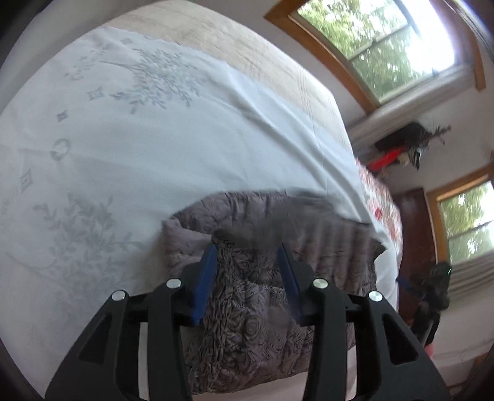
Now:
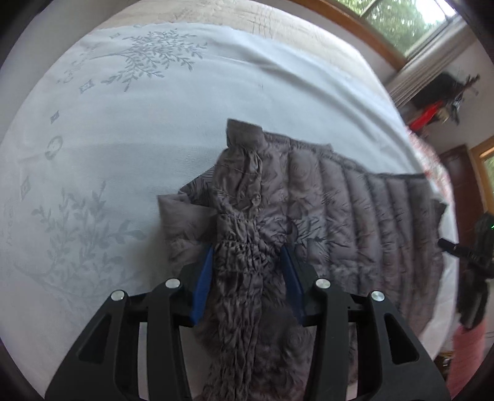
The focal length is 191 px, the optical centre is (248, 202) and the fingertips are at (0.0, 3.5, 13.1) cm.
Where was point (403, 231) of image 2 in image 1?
[341, 265]
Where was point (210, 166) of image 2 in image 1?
[196, 200]
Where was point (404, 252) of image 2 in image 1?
[337, 280]
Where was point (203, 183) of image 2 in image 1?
[190, 212]
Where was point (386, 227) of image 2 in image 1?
[324, 262]
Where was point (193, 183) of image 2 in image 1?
[183, 211]
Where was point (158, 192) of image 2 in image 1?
[157, 214]
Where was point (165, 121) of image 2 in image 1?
[164, 154]
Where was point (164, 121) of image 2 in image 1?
[163, 153]
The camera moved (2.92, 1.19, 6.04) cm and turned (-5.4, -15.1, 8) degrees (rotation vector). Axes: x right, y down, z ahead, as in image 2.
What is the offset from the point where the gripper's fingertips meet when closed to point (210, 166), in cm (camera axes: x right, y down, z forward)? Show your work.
Match in image 1: (196, 200)
Lens distortion: small
With the camera's turn undone = (196, 200) rotated by (5.4, 15.1, -8) degrees = (246, 186)
Shift in x = 246 - 210 = 36 px
Pixels from centre = 246 - 248 = -2 px
Depth = (focal length · move right - pixels from centre · move ahead) / shift = (191 · 2.92 - (-2) · 6.04) / 36 = (557.72 - (-12.08)) / 36 = 569.8 / 36 = 15.8 cm
Right of the camera = (x - centre x) · depth / focal length = (210 - 248) · 15.8 / 191 = -3.1 cm
Down from the camera = (y - centre y) · depth / focal length = (166 - 202) · 15.8 / 191 = -3.0 cm
Offset = (right, down, depth) - fingertips = (-3.1, -3.0, 15.8) - (0.0, 3.5, 13.1) = (-3.1, -6.5, 2.7) cm
Is that point where the fingertips would close? no
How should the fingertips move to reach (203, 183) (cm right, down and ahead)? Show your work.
Match in image 1: (190, 212)
Lens distortion: small
With the camera's turn undone = (190, 212) rotated by (5.4, 15.1, -8) degrees = (243, 198)
Shift in x = 243 - 203 = 40 px
Pixels from centre = 243 - 248 = -5 px
Depth = (focal length · move right - pixels from centre · move ahead) / shift = (191 · 2.92 - (-5) · 6.04) / 40 = (557.72 - (-30.2)) / 40 = 587.92 / 40 = 14.7 cm
Right of the camera ≈ -3.6 cm
Down from the camera ≈ -1.6 cm
Offset = (right, down, depth) - fingertips = (-3.6, -1.6, 14.7) - (0.0, 3.5, 13.1) = (-3.6, -5.1, 1.6) cm
Is that point where the fingertips would close? no
